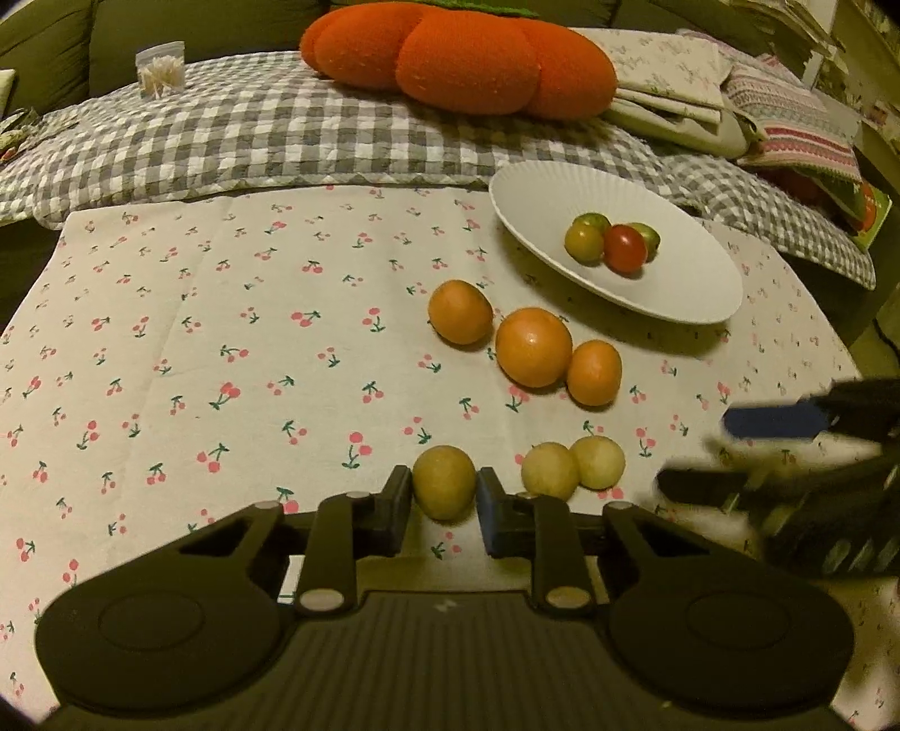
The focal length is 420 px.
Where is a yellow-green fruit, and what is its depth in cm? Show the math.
Pixel: (442, 470)
Endpoints: (444, 445), (444, 520)
Size in pixels = 520 - 445 = 75 px
Actual size ≈ 2.8 cm
Distance from the camera = focal length * actual size / size in pixels = 420 * 2.8 / 75 = 15.7 cm
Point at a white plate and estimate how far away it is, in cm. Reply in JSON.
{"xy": [692, 283], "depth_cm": 28.6}
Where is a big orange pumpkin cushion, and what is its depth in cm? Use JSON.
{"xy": [467, 62], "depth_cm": 27.9}
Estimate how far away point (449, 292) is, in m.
0.219
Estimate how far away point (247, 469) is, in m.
0.174
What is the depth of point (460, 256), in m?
0.285
